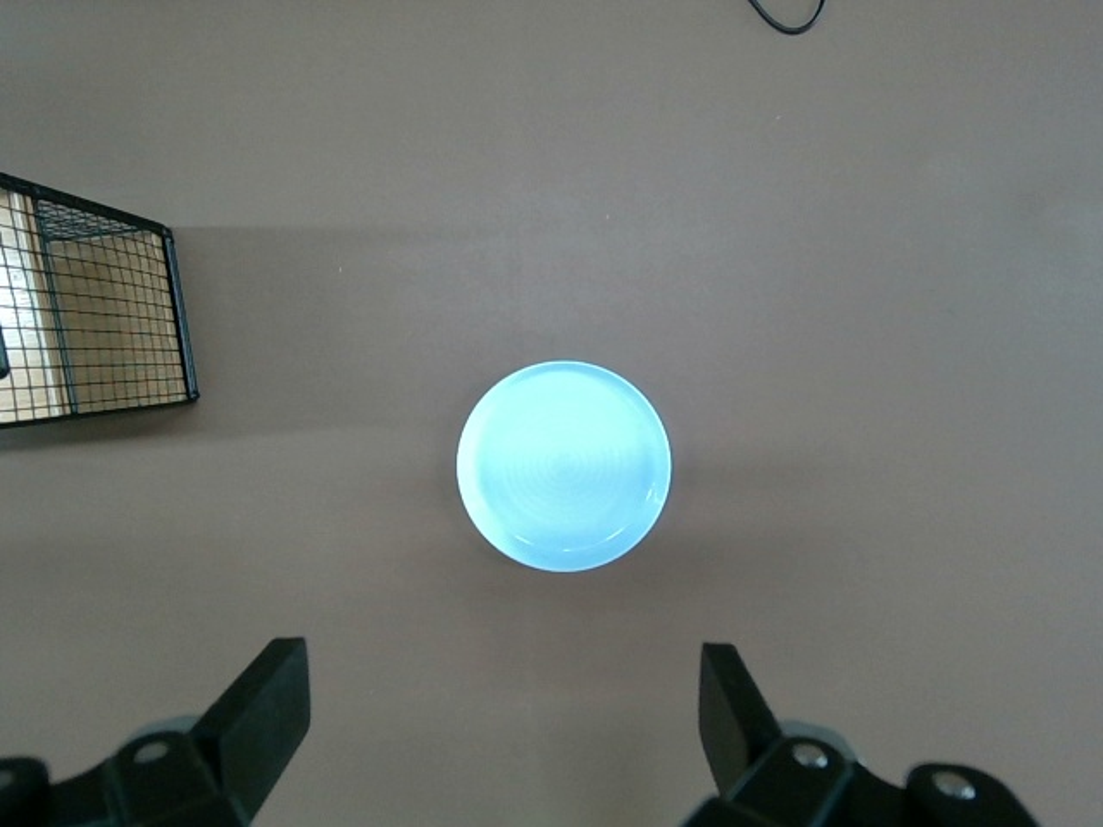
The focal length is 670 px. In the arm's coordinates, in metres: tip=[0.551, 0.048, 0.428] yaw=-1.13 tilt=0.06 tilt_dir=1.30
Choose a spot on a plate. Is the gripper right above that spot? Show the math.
Plate: at (564, 448)
Going straight down, the gripper lands at: (562, 447)
Offset right in the picture ~ 0.002 m
Offset up in the picture ~ -0.001 m
Picture right, in the arm's axes = (cos(yaw), sin(yaw)) = (cos(-1.13), sin(-1.13)) = (0.427, -0.904)
Picture up, in the arm's axes = (-sin(yaw), cos(yaw)) = (0.904, 0.427)
Move = offset right * picture right + offset up * picture up = 0.002 * (0.427, -0.904) + (-0.001) * (0.904, 0.427) = (0.000, -0.002) m
Target = tip + move = (0.551, 0.048) + (0.000, -0.002) = (0.551, 0.046) m
Length of the move = sqrt(0.000**2 + (-0.002)**2) = 0.002 m
Lined up (within 0.02 m)? 0.002 < 0.02, so yes
